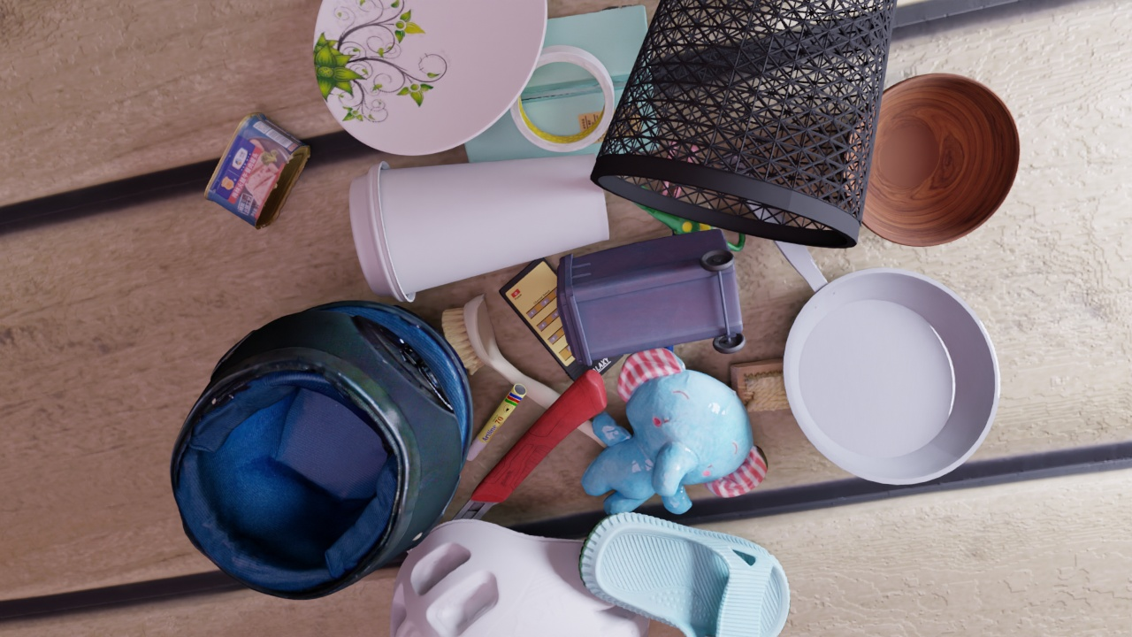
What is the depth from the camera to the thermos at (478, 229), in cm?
75.7
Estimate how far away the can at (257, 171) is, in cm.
79.5
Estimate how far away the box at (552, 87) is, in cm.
75.5
